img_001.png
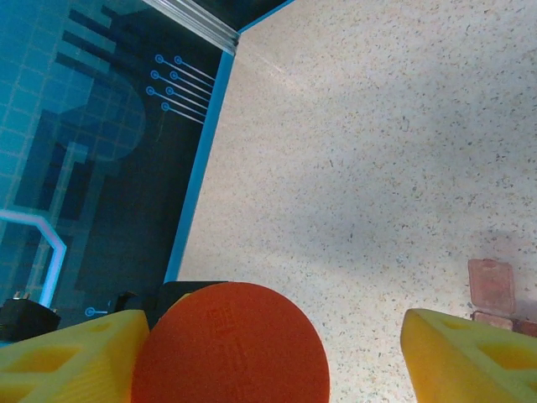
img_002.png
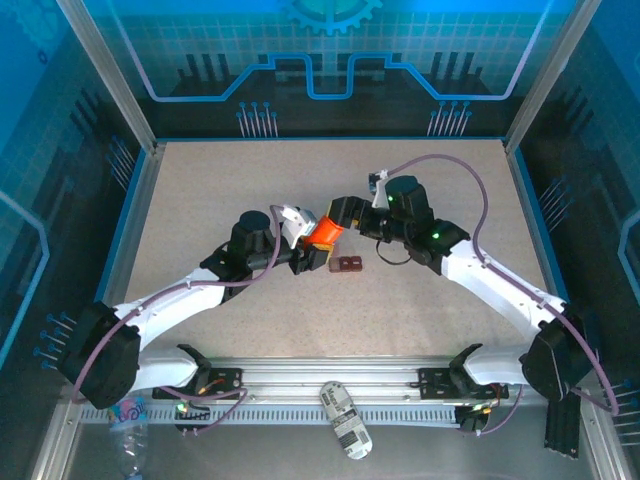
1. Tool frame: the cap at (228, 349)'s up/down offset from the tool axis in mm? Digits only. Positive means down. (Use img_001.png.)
7
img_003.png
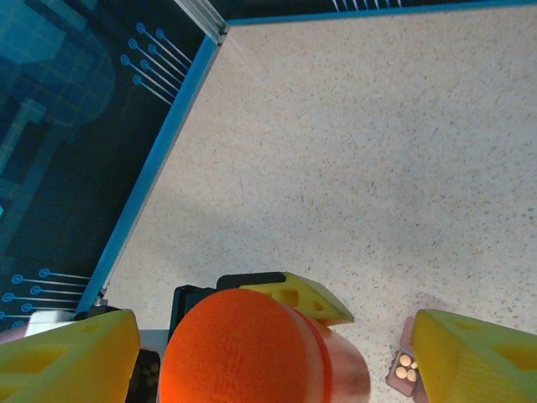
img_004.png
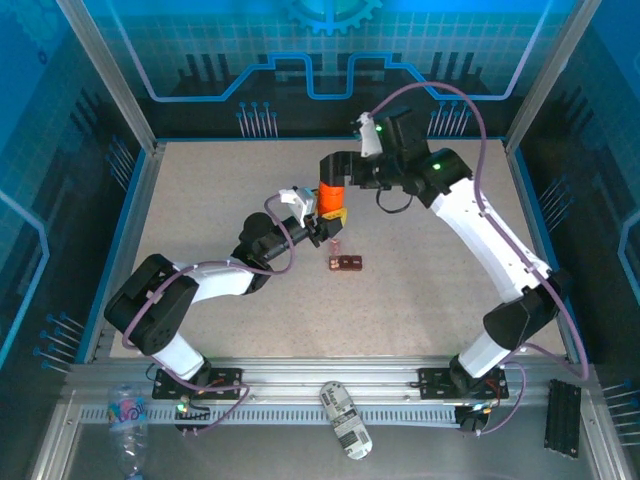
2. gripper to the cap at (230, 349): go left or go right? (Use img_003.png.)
left
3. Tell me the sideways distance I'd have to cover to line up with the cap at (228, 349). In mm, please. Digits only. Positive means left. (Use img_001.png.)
13
